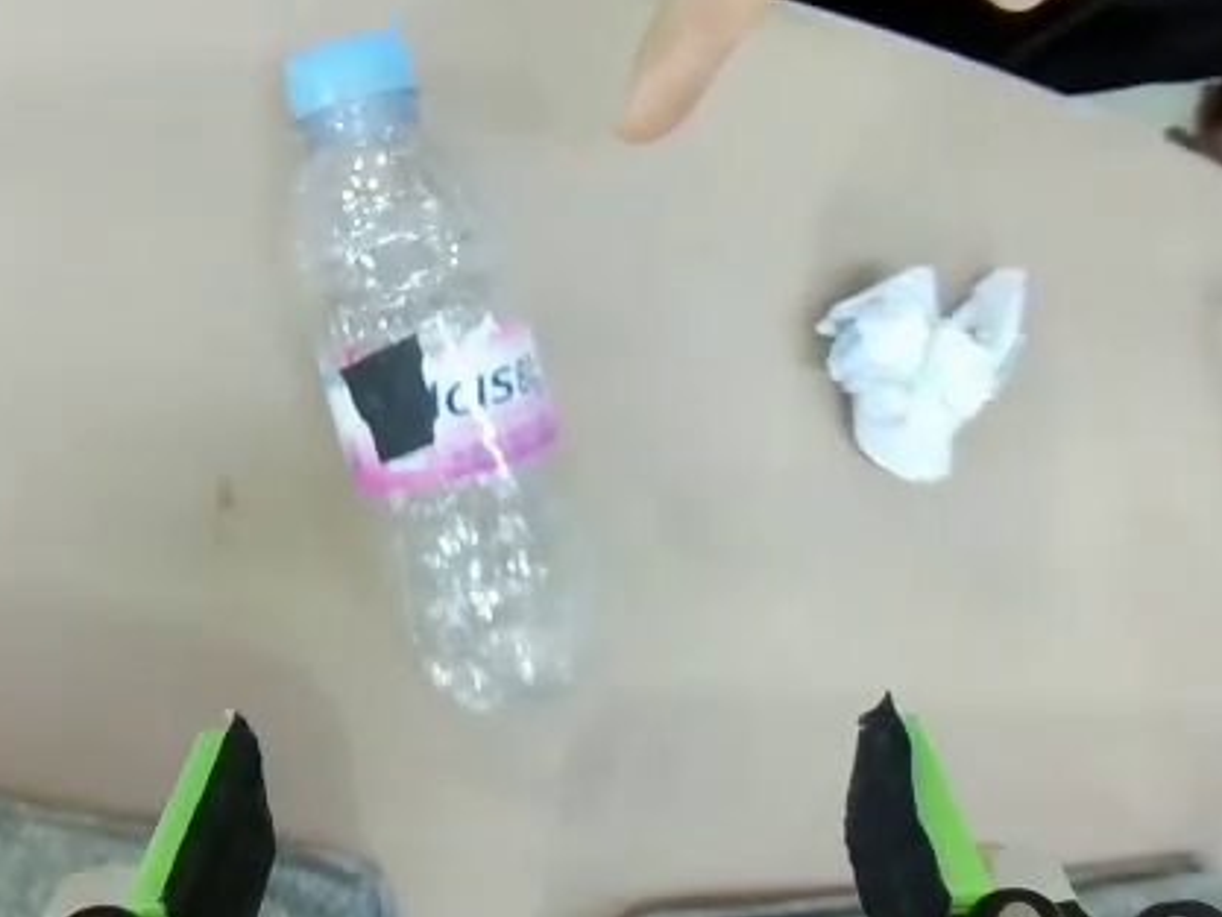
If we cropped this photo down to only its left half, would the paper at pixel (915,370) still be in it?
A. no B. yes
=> A. no
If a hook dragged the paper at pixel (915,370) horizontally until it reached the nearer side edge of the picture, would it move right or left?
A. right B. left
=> A. right
